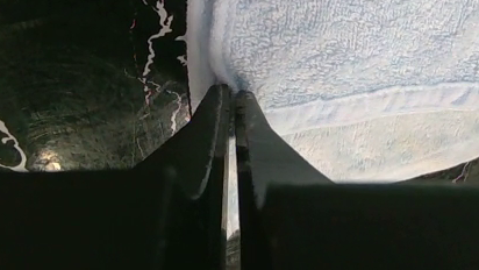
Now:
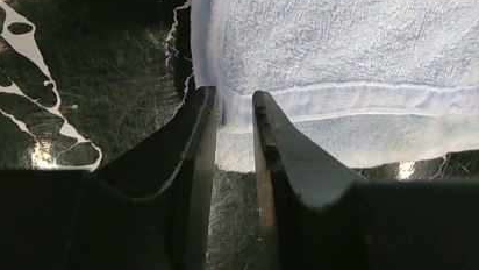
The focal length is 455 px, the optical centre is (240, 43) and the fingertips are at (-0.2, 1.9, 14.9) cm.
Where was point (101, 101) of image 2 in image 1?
[75, 152]
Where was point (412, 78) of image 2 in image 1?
[449, 76]
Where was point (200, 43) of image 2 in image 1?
[201, 72]
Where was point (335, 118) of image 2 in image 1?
[354, 123]
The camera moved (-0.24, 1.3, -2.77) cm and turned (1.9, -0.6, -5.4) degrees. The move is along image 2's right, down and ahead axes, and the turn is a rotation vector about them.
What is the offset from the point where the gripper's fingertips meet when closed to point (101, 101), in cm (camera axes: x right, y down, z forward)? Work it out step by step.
Match in image 1: (75, 152)
Lens distortion: small
Without the rotation = (75, 152) rotated by (-1.9, 0.6, 5.4) degrees = (69, 152)
Disparity in y = 152 - 101 = 51 px
Pixels from centre = 152 - 43 = 109 px
Depth = (focal length * move down - pixels from centre * move ahead) / disparity = (455 * 1.3 - 109 * (-2.77)) / 51 = (591.5 - (-301.93)) / 51 = 893.43 / 51 = 17.5 cm
Right of the camera = (x - centre x) * depth / focal length = (101 - 240) * 17.5 / 455 = -5.3 cm
Down from the camera = (y - centre y) * depth / focal length = (101 - 43) * 17.5 / 455 = 2.2 cm
From the fingertips = (right, down, depth) - fingertips = (-5.3, 2.2, 17.5) - (-0.2, 1.9, 14.9) = (-5.1, 0.3, 2.6) cm
Would the fingertips close on that exact spot? no
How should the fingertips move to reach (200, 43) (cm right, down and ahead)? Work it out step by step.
Match in image 1: (201, 72)
Lens distortion: small
Without the rotation = (201, 72) rotated by (-1.9, 0.6, 5.4) degrees = (202, 84)
Disparity in y = 84 - 43 = 41 px
Pixels from centre = 84 - 43 = 41 px
Depth = (focal length * move down - pixels from centre * move ahead) / disparity = (455 * 1.3 - 41 * (-2.77)) / 41 = (591.5 - (-113.57)) / 41 = 705.07 / 41 = 17.2 cm
Right of the camera = (x - centre x) * depth / focal length = (200 - 240) * 17.2 / 455 = -1.5 cm
Down from the camera = (y - centre y) * depth / focal length = (43 - 43) * 17.2 / 455 = 0.0 cm
From the fingertips = (right, down, depth) - fingertips = (-1.5, 0.0, 17.2) - (-0.2, 1.9, 14.9) = (-1.3, -1.9, 2.3) cm
Would the fingertips close on that exact spot? no
